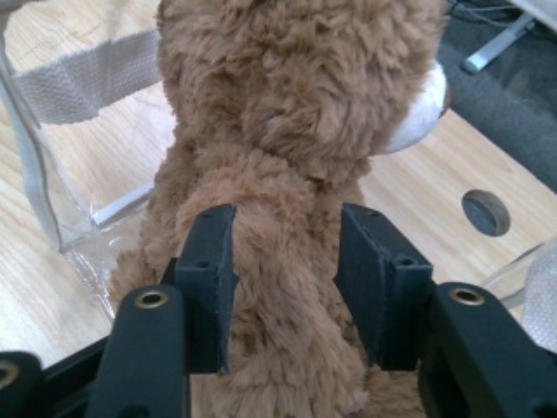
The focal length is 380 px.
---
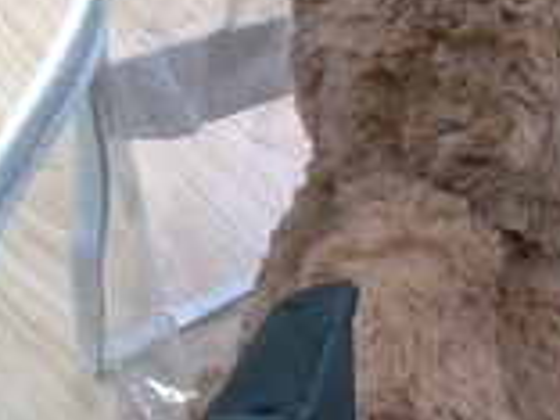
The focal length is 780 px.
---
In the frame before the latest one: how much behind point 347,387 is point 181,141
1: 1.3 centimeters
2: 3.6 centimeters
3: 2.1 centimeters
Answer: 2
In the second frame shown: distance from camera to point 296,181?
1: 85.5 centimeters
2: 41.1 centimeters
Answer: 2
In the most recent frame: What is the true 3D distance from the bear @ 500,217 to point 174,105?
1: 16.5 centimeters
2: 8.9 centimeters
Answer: 2
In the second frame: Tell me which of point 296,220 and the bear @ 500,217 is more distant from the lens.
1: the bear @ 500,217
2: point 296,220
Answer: 2
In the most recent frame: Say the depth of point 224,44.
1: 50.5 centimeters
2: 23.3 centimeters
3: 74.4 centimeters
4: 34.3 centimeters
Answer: 2
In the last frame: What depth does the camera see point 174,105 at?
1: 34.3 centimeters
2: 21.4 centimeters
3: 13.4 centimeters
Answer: 2
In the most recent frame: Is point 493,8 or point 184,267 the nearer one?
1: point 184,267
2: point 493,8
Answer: 2
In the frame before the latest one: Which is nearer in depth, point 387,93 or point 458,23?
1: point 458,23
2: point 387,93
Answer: 2
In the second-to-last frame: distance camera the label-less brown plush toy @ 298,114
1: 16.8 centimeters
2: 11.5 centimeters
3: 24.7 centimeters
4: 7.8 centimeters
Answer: 2
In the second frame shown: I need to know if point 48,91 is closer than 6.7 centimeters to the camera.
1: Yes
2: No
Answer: 2
